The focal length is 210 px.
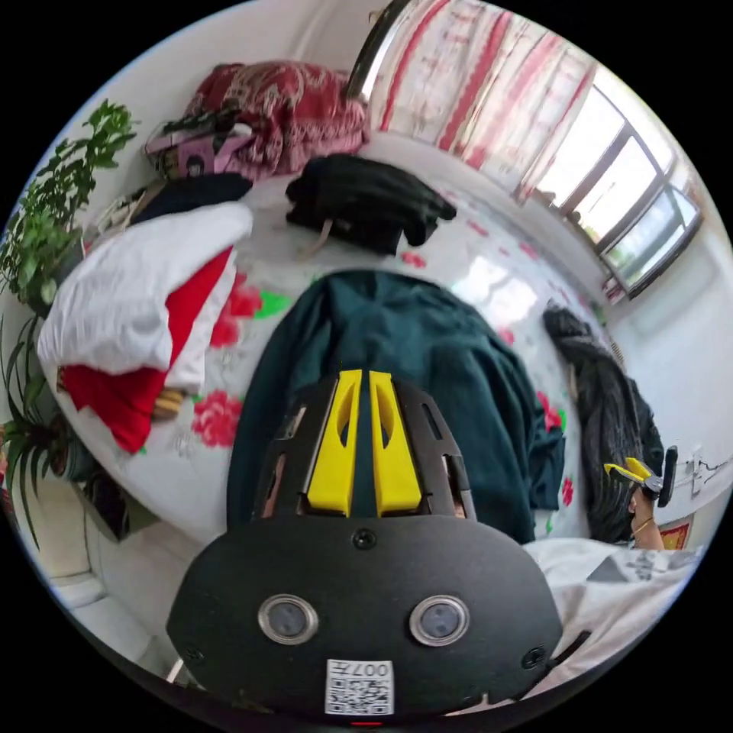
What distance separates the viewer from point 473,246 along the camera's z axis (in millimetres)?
809

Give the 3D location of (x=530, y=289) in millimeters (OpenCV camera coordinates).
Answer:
(787, -405, 826)

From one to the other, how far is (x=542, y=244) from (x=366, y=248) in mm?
2009

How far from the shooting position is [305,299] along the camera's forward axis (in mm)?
374

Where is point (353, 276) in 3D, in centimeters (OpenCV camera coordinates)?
(-3.3, -21.0, 43.8)

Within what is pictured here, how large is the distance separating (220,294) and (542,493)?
77.0 cm

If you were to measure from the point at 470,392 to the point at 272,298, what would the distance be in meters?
0.417

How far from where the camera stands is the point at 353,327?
35.3 cm

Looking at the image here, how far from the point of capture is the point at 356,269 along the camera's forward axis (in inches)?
17.66

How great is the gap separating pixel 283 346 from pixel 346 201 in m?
0.364

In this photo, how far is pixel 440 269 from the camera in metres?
0.603

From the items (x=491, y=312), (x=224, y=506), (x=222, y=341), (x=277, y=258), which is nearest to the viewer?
(x=224, y=506)

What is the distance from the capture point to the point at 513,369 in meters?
0.451

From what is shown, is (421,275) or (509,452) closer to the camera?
(509,452)

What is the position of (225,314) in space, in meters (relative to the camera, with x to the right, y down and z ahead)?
(-0.261, -0.107, 0.332)

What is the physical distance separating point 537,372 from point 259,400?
0.717 meters

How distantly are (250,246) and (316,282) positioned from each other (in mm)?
225

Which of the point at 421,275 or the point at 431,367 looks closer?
the point at 431,367

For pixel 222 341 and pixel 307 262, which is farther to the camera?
pixel 307 262

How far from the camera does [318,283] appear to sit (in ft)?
1.306

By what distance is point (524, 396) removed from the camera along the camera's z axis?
415 millimetres

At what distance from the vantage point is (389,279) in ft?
1.531

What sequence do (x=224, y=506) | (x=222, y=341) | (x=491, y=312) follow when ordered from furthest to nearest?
(x=491, y=312) > (x=222, y=341) > (x=224, y=506)
